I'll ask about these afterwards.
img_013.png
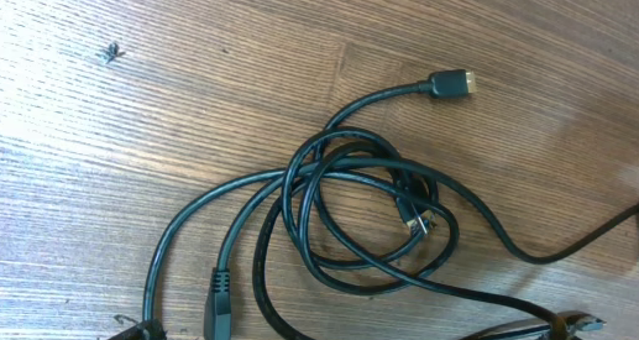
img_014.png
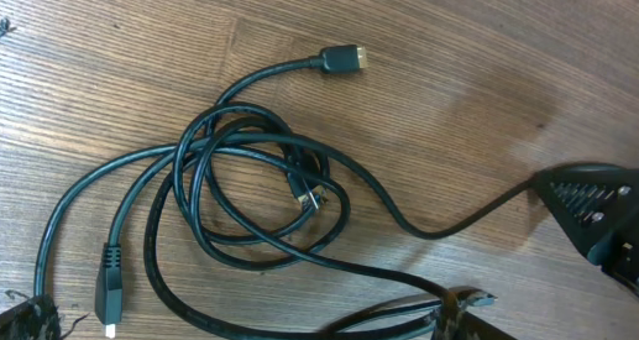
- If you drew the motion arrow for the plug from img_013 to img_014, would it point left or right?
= left
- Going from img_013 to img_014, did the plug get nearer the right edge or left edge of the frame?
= left edge
